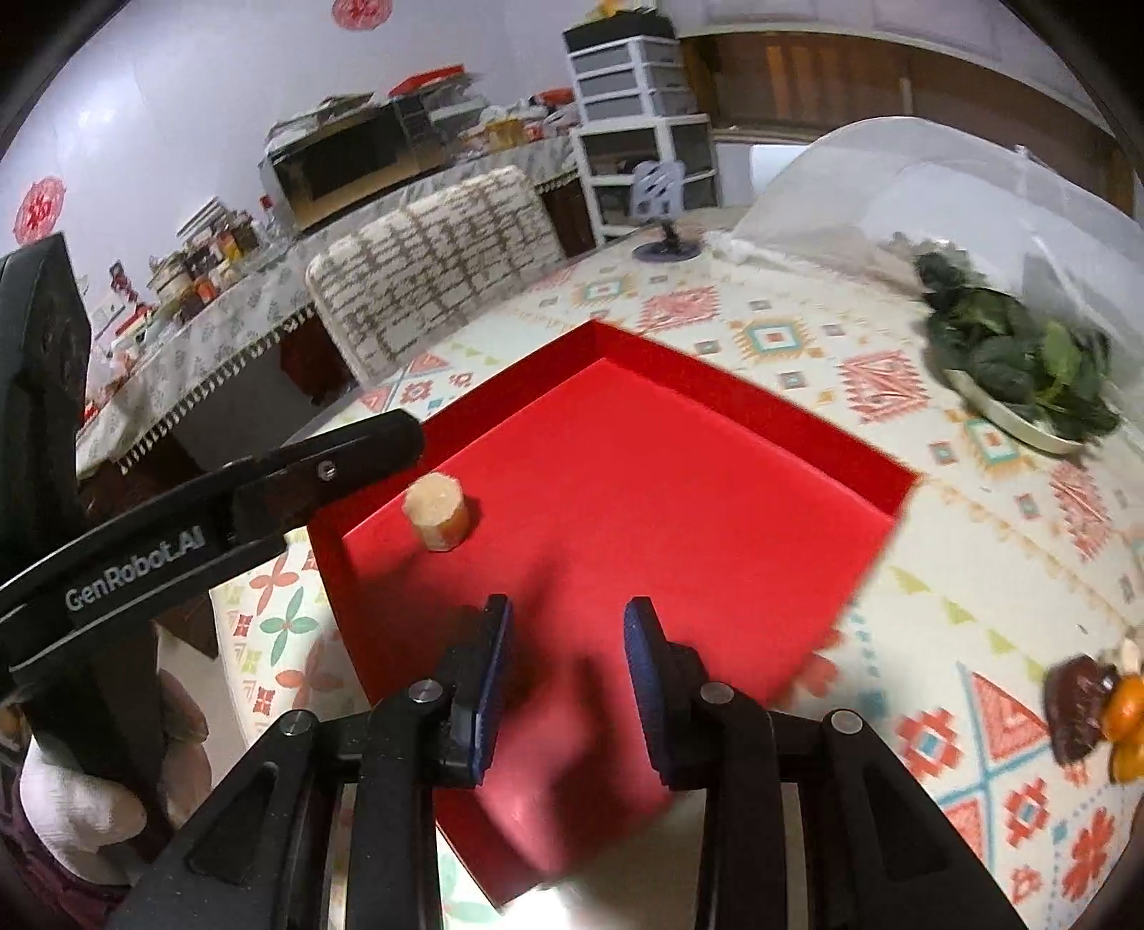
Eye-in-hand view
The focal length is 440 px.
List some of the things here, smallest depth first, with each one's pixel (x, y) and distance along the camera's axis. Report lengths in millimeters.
- beige cylindrical piece: [435, 504], 218 mm
- red tray: [606, 466], 241 mm
- small gray fan: [657, 188], 385 mm
- patterned chair: [394, 286], 534 mm
- black microwave oven: [351, 159], 833 mm

